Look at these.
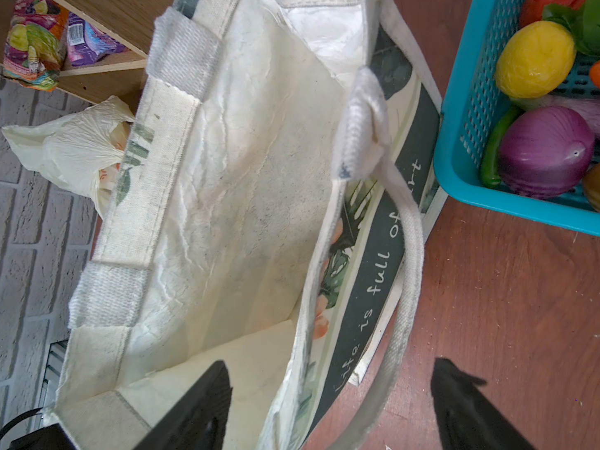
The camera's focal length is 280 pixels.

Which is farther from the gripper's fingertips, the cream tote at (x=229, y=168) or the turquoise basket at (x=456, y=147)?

the turquoise basket

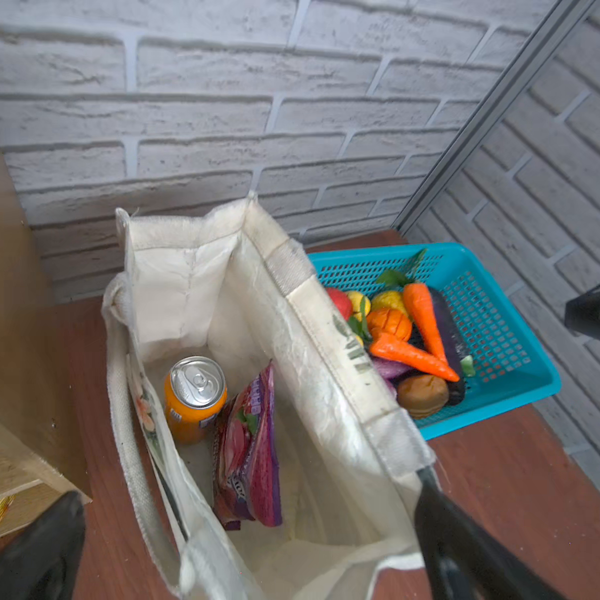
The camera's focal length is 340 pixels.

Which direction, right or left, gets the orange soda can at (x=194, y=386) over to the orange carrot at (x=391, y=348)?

right

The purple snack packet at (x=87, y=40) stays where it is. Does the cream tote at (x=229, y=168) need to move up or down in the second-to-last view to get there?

up

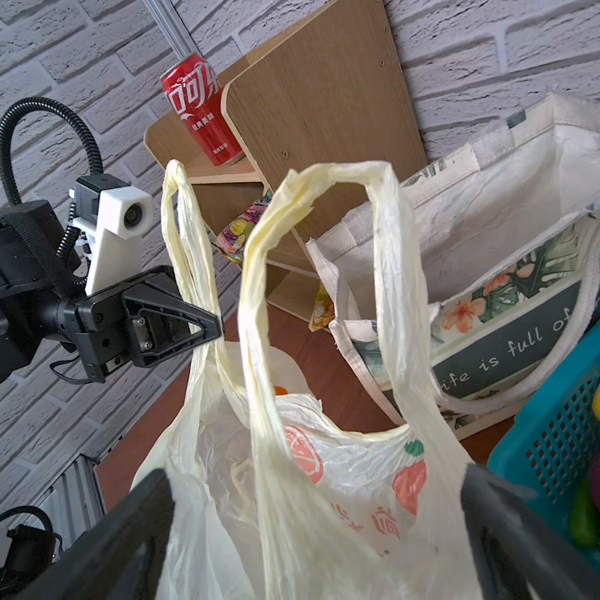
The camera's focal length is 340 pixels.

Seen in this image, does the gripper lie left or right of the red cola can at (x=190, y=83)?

right

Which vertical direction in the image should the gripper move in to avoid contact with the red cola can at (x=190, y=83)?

down

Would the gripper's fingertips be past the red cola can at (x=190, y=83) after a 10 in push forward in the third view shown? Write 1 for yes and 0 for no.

0

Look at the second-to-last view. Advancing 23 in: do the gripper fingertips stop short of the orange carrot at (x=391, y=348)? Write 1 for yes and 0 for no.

0

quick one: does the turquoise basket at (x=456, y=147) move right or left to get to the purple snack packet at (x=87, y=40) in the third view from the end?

left

